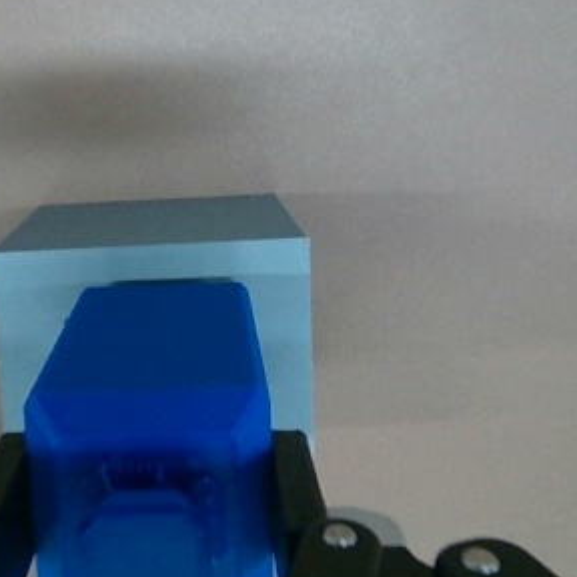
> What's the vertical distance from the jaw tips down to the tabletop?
14.6 cm
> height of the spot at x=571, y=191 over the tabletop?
0.0 cm
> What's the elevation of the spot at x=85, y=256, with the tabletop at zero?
8.1 cm
